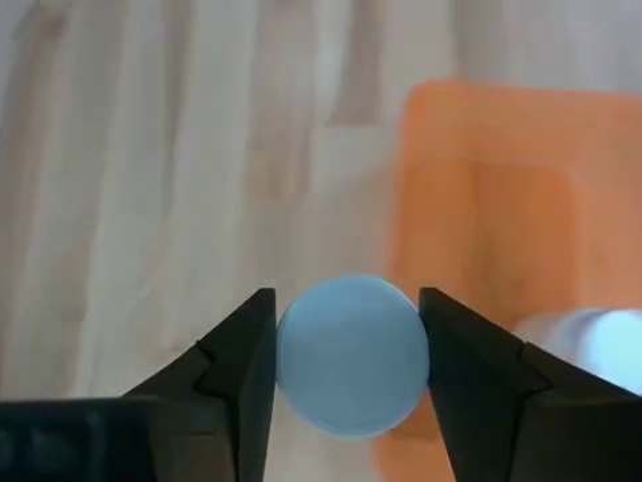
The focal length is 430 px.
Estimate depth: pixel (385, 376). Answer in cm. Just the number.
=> 9.6
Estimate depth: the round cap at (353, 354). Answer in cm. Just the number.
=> 9.7
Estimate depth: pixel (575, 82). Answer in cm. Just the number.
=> 27.8
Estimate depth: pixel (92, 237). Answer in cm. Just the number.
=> 26.7
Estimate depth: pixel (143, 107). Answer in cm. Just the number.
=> 28.5
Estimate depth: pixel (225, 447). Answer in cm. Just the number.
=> 6.3
